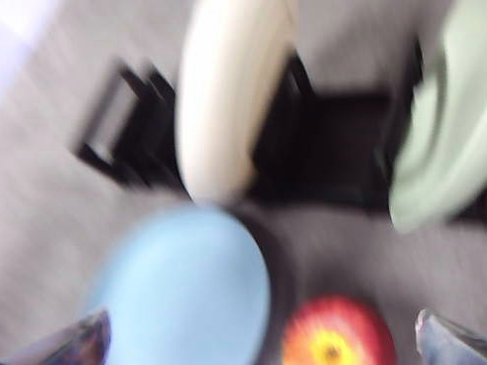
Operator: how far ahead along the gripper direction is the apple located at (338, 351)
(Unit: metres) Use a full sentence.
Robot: Projected onto the approach axis, the distance from the fingertips to the apple located at (338, 351) comes to 0.111 metres.
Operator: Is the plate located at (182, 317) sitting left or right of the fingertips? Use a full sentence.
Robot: To grasp the plate located at (182, 317), the jaws have to slide left.
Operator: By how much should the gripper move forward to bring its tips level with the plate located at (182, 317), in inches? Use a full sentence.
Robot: The along-axis distance from the fingertips to the plate located at (182, 317) works out to 9.3 inches.
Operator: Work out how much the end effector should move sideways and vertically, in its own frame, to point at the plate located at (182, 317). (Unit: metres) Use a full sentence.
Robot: The sideways and vertical offset from the gripper's axis to the plate located at (182, 317) is 0.077 metres to the left and 0.143 metres down.
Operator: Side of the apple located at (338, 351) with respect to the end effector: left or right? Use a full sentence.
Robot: Relative to my fingers, the apple located at (338, 351) is on my right.
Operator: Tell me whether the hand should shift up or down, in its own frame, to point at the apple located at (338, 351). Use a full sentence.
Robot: In the gripper's own frame, the vertical direction toward the apple located at (338, 351) is down.
